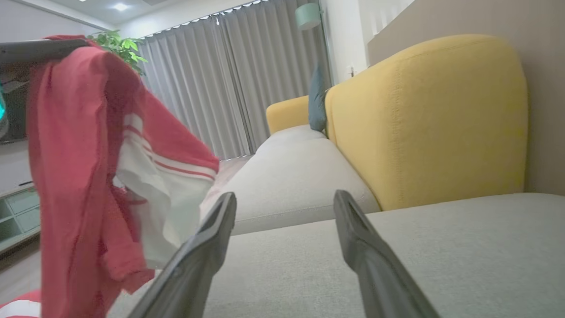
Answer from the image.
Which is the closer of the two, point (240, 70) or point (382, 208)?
point (382, 208)
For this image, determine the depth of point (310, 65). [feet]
11.9 ft
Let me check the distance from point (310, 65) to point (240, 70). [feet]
3.4 ft
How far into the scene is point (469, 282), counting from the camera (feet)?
0.8 ft
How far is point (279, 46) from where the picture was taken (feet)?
11.9 ft
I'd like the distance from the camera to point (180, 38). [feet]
12.2 ft
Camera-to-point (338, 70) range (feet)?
9.8 ft
